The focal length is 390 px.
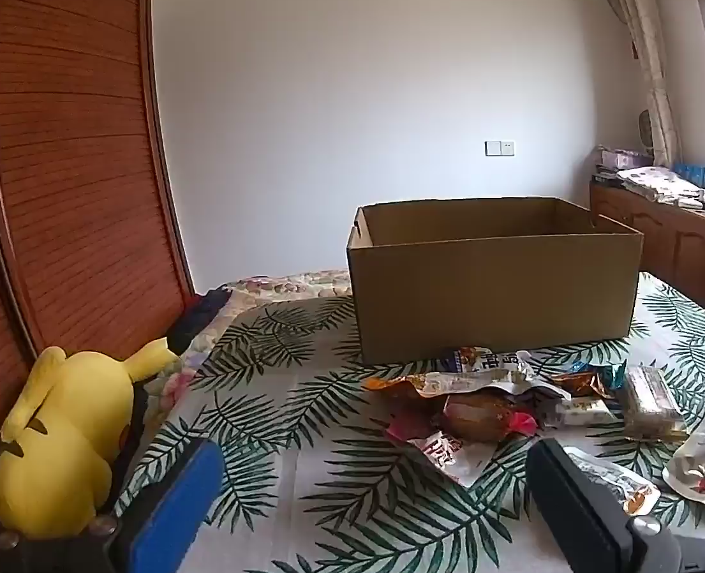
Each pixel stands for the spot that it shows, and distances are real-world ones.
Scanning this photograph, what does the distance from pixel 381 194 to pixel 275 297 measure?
1.115m

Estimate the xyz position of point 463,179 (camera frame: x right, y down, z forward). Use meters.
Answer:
(0.622, -0.622, 2.123)

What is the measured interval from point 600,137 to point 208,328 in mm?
2372

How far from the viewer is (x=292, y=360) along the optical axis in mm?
428

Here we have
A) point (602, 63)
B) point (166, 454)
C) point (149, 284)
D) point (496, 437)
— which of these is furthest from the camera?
point (602, 63)

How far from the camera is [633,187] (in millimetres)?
1574

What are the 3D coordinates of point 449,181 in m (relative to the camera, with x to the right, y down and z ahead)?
(0.541, -0.606, 2.133)

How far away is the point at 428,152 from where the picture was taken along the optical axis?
2080mm

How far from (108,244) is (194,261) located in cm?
149.3

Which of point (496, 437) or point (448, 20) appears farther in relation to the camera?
point (448, 20)

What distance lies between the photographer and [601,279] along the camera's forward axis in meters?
0.343

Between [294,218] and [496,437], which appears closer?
[496,437]

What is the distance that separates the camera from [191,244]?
230.8 cm

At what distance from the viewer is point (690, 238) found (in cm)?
119.9

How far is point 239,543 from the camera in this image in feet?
0.673

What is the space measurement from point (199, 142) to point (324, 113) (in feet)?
2.458

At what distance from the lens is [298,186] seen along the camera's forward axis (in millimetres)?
2177
